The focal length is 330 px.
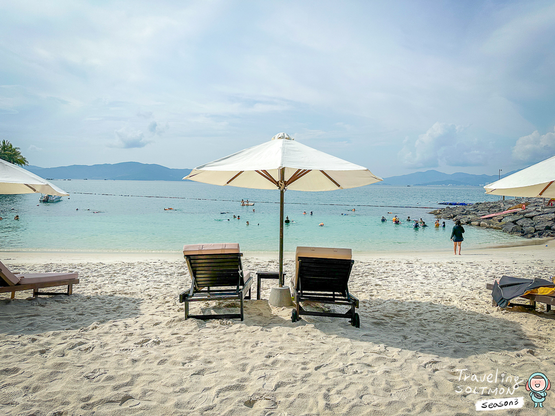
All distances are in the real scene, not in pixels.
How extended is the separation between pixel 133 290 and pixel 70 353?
9.11 ft

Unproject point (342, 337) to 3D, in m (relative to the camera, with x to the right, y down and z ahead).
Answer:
(0.76, 1.50, 3.86)

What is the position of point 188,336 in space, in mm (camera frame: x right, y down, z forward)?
(-1024, 1475, 3814)

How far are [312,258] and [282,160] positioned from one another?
1.35 metres

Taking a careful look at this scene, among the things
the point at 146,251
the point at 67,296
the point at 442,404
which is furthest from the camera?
the point at 146,251

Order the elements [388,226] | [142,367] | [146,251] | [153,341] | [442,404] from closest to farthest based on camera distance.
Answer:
[442,404] < [142,367] < [153,341] < [146,251] < [388,226]

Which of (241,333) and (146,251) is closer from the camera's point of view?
(241,333)

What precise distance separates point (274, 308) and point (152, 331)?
69.7 inches

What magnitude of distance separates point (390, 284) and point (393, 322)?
2459mm

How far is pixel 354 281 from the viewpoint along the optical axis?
7121 millimetres

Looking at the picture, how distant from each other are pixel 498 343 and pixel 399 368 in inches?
59.2

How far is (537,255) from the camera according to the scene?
12.1 m

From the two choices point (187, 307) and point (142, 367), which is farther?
point (187, 307)

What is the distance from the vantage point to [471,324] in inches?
173

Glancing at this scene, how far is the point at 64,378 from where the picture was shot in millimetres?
2820

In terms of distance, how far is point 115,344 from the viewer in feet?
11.6

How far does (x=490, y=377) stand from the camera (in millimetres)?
2980

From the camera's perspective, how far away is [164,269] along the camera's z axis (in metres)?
8.17

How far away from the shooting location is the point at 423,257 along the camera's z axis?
11.7 meters

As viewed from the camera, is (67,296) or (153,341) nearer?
(153,341)

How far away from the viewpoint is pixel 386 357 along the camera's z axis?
11.0 ft

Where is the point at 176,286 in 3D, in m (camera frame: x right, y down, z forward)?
(-1.94, 1.51, 6.38)

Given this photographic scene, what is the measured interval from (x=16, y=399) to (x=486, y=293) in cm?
673
